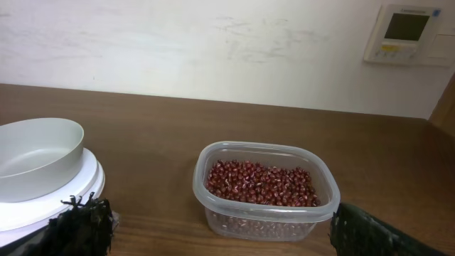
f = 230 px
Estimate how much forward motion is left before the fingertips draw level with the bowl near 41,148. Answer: 201 mm
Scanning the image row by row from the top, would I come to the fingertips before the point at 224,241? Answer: yes
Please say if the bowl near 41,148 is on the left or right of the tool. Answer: left
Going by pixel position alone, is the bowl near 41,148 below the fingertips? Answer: no
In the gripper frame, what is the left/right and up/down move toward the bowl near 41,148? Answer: left: 255 mm, then down: 86 mm
